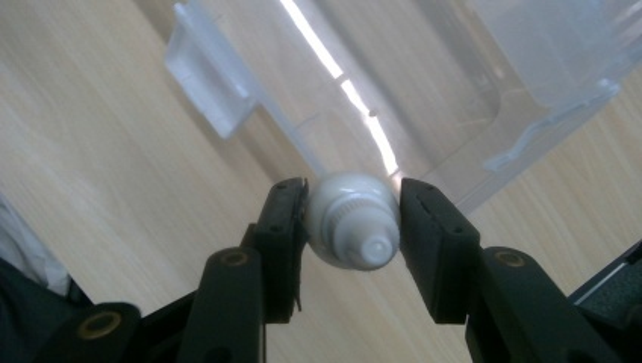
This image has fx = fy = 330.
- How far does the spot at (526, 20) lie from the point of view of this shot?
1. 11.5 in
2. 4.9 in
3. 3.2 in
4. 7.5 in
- 1
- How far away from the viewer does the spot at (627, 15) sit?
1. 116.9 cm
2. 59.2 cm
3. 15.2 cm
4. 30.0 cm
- 4
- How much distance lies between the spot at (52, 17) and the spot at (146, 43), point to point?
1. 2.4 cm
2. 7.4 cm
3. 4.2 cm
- 2
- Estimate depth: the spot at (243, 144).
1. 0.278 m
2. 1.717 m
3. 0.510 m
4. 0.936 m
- 1
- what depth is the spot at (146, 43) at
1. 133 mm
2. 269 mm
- 2
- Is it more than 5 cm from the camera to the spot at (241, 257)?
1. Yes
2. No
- 1
